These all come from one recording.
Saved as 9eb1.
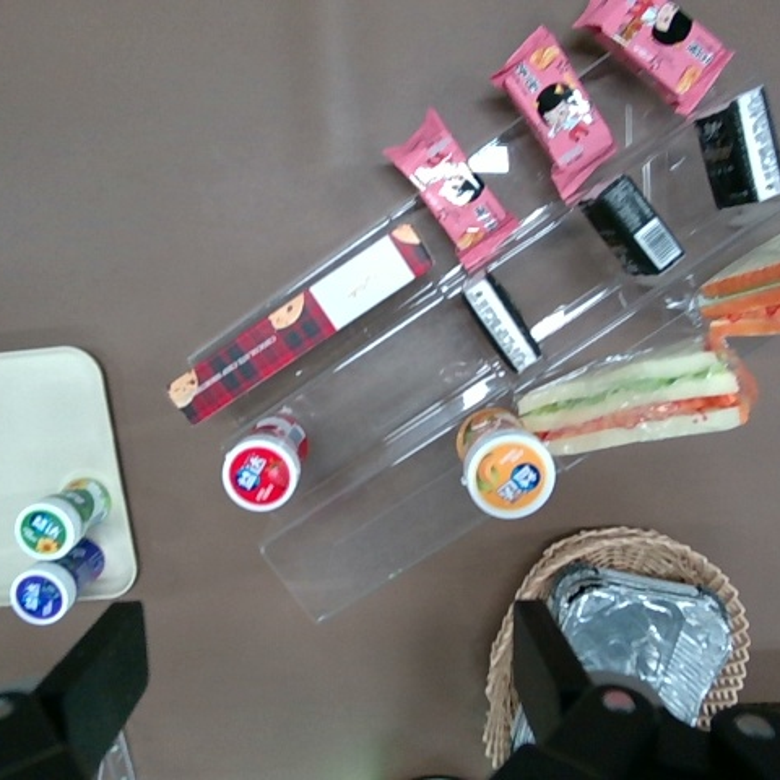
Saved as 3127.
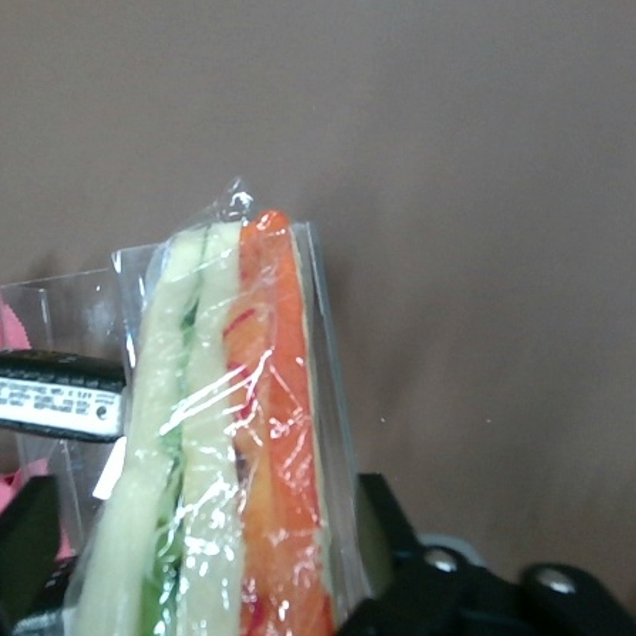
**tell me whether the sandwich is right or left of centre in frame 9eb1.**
right

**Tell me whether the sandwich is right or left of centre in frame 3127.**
left

